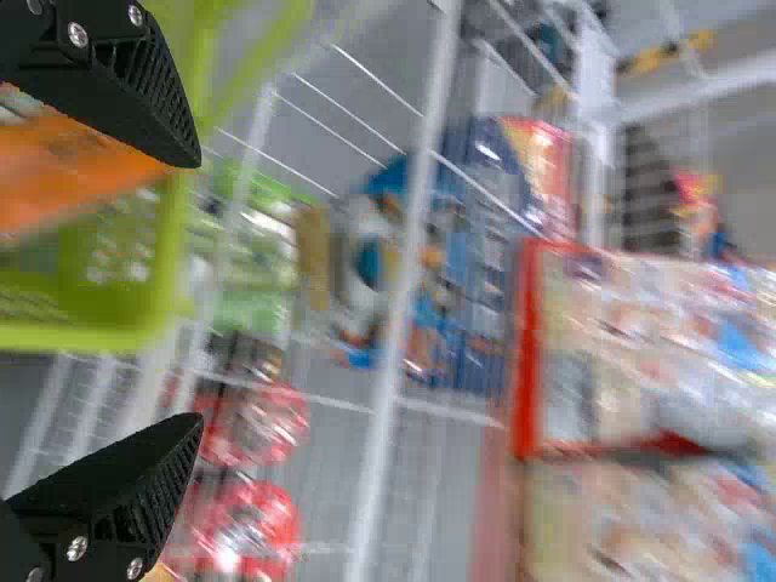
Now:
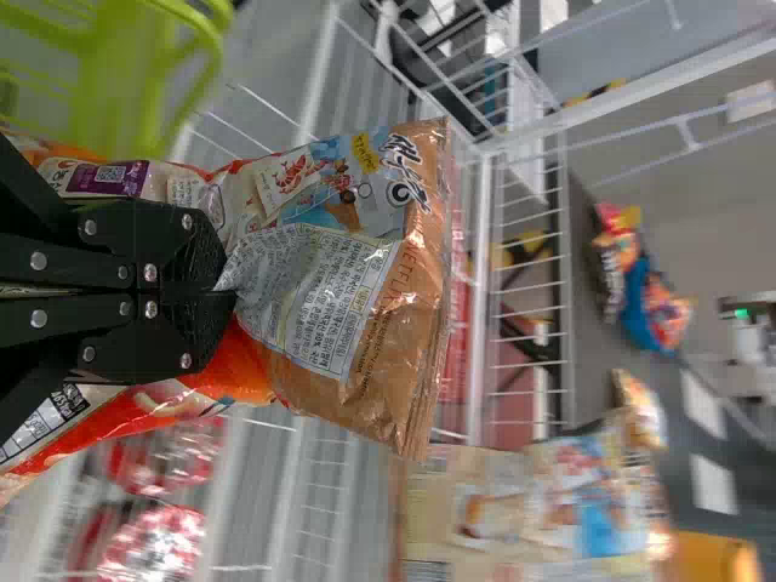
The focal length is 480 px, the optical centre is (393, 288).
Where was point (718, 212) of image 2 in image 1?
out of view
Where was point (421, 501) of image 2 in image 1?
[549, 519]
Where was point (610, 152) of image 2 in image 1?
[689, 111]
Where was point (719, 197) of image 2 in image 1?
out of view
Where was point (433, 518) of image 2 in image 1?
[565, 540]
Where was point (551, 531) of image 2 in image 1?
[708, 572]
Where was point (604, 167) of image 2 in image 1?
[681, 128]
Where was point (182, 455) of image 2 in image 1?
[263, 430]
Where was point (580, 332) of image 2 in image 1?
hidden
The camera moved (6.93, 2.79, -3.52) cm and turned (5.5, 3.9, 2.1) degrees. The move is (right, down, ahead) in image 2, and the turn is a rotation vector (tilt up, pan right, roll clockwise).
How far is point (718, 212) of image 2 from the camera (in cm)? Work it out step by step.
Match in image 1: out of view, so can't triangulate
Depth by eye ≈ 156.1 cm
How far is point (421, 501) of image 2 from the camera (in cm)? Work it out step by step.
Match in image 1: (549, 519)
Lens distortion: small
Without the rotation = (549, 519) rotated by (-5.5, -3.9, -2.1) degrees = (530, 567)
Shift in x = 530 - 421 = 109 px
Pixels from centre = 530 - 393 = 137 px
Depth = (focal length × move right - pixels from centre × move ahead) / shift = (480 × 6.93 - 137 × (-3.52)) / 109 = (3326.4 - (-482.24)) / 109 = 3808.64 / 109 = 34.9 cm
